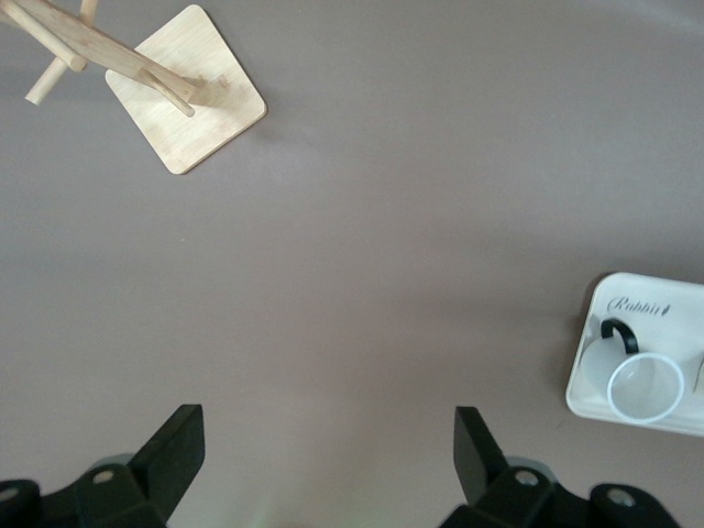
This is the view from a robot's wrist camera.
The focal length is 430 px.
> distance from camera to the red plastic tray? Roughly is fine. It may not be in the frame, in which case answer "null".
null
> Under 0.96 meters from the camera, the spot at (x=419, y=410)? (Y/N)
Y
> Give the depth of the spot at (x=502, y=383) relative to the camera. Roughly is fine.
0.64 meters
> Locate the tray with one point. It may not be in the frame, in which case answer "null".
(x=671, y=296)
